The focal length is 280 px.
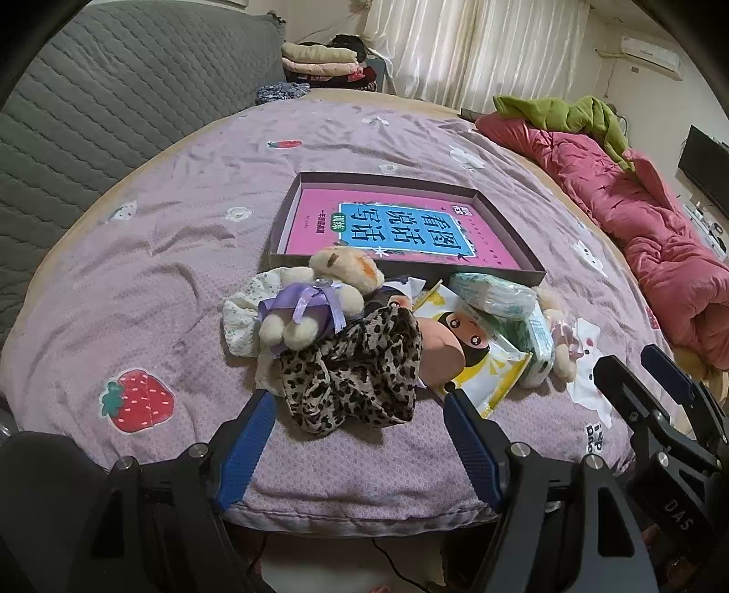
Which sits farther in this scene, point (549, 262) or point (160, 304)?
point (549, 262)

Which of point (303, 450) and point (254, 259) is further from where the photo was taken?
point (254, 259)

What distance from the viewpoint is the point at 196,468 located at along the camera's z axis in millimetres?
61

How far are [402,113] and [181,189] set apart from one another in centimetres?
86.1

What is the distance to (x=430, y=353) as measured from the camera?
0.185 meters

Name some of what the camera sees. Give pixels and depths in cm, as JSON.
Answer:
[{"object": "pink ribbon", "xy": [561, 338], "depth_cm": 20.9}, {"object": "purple ribbon", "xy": [301, 301], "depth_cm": 16.1}, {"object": "floral cloth", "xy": [244, 315], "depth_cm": 20.5}, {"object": "leopard-print scrunchie", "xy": [356, 379], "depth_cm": 17.3}, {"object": "yellow wipes pack", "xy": [474, 361], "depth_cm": 20.4}, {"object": "shallow dark box", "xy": [529, 256], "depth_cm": 30.2}]

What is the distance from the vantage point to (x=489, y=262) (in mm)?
318

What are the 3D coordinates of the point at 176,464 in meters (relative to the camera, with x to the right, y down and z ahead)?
(-0.055, 0.043, 0.061)

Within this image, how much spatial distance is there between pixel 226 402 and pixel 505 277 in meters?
0.290

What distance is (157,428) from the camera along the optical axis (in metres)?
0.160

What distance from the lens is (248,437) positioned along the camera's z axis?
3.29 inches

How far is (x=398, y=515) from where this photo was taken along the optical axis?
0.164 metres

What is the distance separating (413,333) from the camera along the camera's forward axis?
164mm

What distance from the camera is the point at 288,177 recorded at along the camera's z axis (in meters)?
0.417

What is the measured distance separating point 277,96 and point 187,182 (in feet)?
3.403

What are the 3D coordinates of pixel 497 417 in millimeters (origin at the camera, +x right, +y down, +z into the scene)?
(110, 79, 198)

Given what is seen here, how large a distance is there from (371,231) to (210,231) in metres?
0.205

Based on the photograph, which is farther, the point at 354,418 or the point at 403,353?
the point at 354,418
